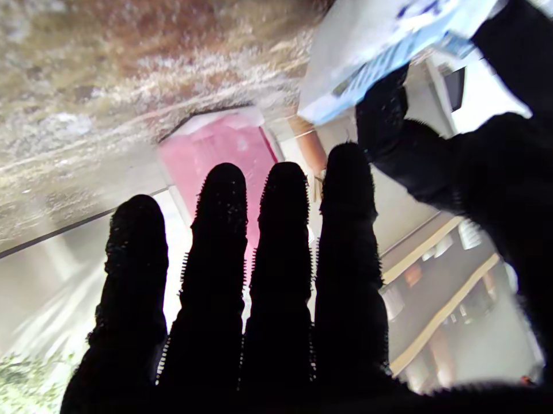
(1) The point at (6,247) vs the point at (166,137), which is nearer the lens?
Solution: the point at (166,137)
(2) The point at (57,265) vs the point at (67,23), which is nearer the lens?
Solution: the point at (67,23)
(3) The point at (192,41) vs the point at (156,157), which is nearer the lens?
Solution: the point at (192,41)
